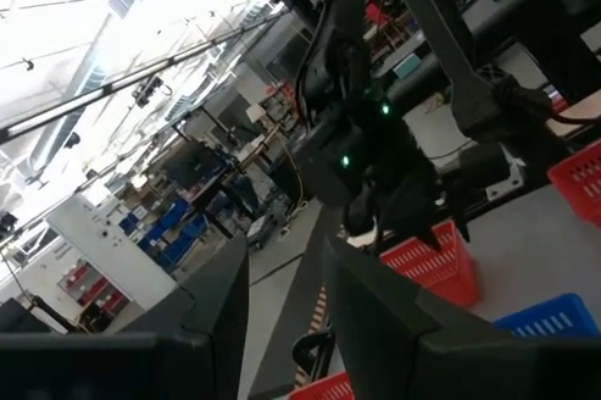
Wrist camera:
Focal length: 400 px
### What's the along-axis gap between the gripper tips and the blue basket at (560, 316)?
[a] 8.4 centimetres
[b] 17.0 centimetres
b

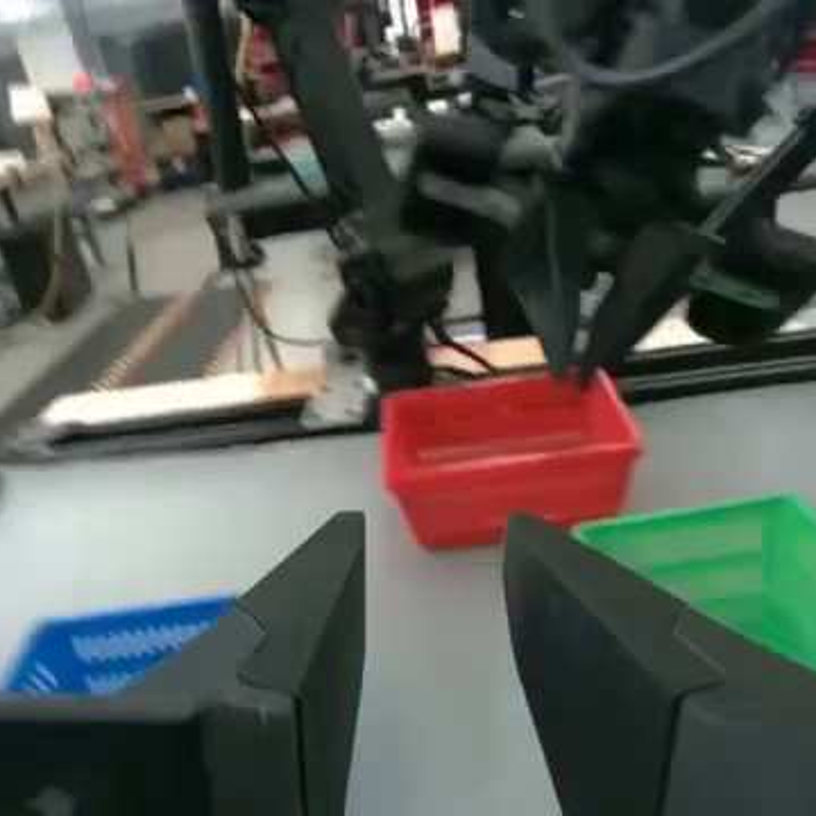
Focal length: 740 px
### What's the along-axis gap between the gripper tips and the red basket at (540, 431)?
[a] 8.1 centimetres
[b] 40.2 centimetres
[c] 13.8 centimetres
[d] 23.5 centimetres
b

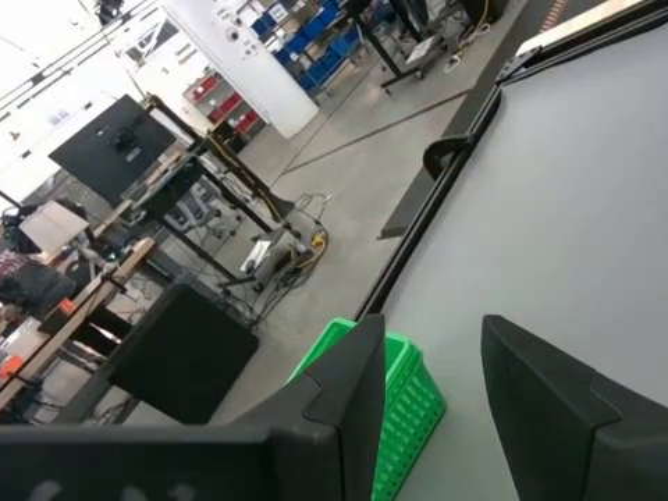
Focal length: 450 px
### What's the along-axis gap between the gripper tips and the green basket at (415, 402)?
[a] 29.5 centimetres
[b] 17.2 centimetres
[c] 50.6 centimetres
b

